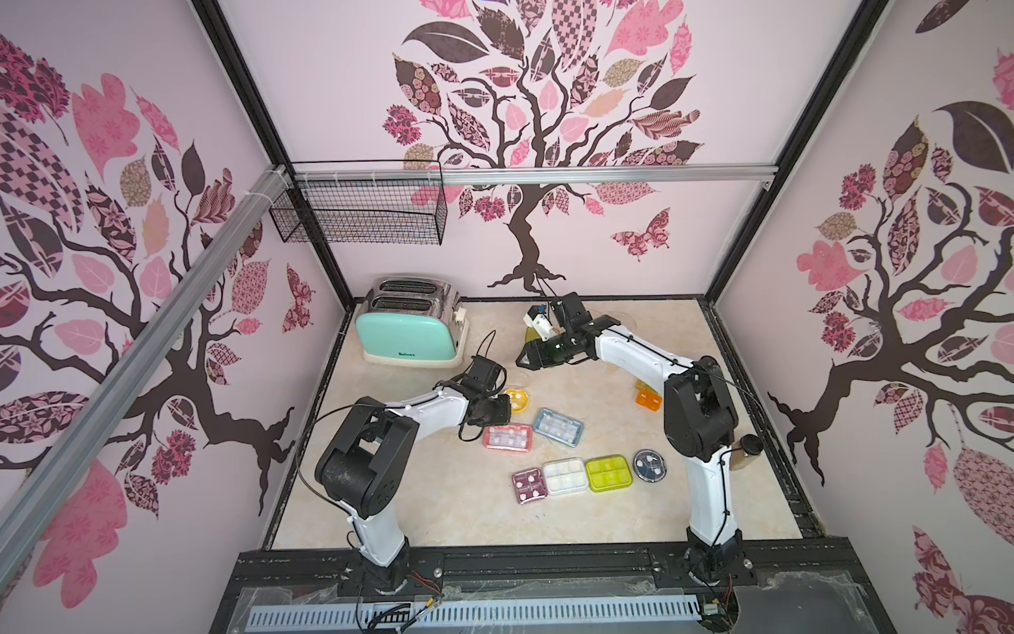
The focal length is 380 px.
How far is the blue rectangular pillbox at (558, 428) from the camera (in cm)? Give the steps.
Endpoints: (534, 418), (581, 437)
Physical size ≈ 12.3 cm
Size in the image = sqrt((581 - 534)^2 + (437 - 418)^2) = 51 px
Depth = focal length * physical size / size in the image = 380 * 12.3 / 51 = 91.6 cm
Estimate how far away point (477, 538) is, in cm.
79.7
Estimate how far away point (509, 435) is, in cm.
92.5
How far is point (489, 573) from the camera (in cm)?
76.2
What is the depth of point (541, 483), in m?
0.846
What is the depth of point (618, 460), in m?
0.890
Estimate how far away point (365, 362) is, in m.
1.065
